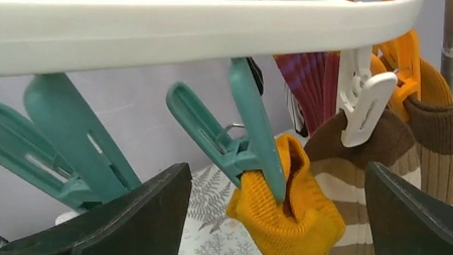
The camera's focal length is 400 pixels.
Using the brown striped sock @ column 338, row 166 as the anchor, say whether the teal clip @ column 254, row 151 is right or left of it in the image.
Left.
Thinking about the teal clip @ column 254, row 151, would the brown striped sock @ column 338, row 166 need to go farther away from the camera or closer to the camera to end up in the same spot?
Closer.
